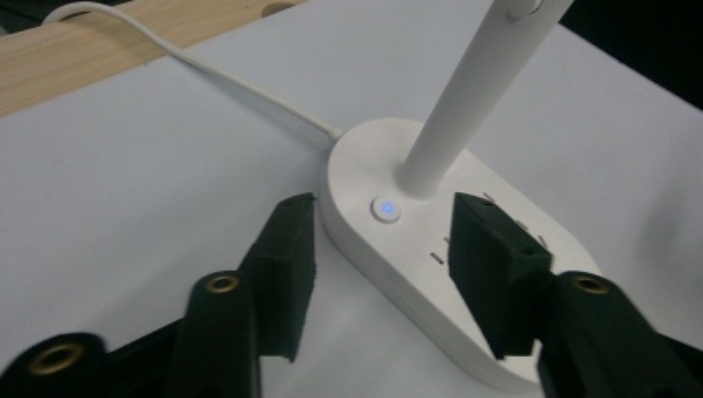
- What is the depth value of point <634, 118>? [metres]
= 0.344
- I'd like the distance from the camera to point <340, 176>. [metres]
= 0.197
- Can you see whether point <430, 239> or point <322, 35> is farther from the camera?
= point <322, 35>
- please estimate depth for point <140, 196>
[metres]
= 0.198
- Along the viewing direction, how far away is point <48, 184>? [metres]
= 0.190
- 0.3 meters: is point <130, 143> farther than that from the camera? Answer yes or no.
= No
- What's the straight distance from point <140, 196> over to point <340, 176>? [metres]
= 0.112
